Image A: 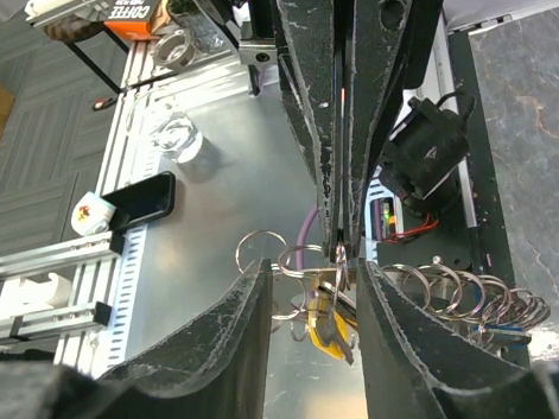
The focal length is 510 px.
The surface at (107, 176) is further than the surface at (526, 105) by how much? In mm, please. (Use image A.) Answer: 293 mm
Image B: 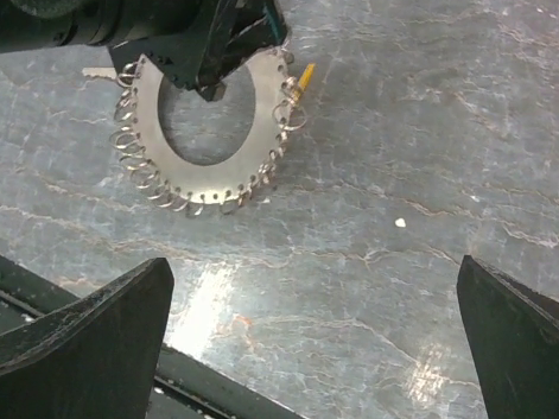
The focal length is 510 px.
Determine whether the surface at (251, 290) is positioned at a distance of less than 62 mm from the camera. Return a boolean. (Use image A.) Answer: false
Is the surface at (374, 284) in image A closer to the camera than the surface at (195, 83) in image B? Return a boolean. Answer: true
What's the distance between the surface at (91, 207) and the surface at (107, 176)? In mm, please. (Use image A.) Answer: 99 mm
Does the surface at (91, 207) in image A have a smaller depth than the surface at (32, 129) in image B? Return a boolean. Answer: false
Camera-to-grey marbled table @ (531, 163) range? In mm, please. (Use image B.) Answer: 350 mm
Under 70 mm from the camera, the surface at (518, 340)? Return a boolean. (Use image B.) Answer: false
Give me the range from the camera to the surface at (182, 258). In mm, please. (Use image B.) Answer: 382 mm
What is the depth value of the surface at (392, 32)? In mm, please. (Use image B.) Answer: 385 mm
